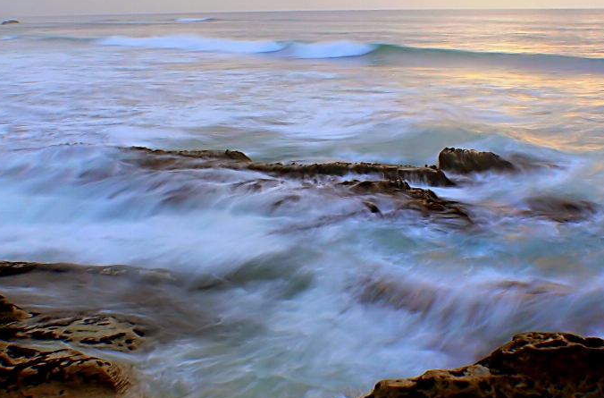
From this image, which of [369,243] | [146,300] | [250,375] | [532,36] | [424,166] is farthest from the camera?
[532,36]

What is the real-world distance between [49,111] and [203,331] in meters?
6.67

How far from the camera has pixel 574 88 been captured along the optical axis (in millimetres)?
11542

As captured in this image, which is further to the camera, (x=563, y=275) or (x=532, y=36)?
(x=532, y=36)

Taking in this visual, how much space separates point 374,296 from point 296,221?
3.47ft

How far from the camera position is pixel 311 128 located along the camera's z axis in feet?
25.4

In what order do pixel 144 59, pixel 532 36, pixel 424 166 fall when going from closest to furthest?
pixel 424 166 < pixel 144 59 < pixel 532 36

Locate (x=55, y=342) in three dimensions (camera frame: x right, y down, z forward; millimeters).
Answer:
(-1061, 618, 2675)

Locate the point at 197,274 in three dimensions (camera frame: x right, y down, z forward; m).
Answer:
(-0.63, 0.45, 3.71)

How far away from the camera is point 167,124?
7.95 meters

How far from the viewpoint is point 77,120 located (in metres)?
7.99

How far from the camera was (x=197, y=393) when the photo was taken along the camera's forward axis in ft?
8.26

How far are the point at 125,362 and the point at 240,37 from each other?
2967cm

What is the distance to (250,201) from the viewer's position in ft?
15.1

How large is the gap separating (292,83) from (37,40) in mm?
18927

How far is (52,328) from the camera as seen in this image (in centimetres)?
281

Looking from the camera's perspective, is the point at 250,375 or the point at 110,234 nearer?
the point at 250,375

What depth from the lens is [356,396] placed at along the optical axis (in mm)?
2548

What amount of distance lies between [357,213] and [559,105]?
253 inches

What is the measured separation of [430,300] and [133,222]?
2.37 metres

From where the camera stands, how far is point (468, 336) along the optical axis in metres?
3.00

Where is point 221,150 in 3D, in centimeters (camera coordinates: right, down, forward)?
(-83, -50, 634)

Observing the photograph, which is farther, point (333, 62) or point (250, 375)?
point (333, 62)
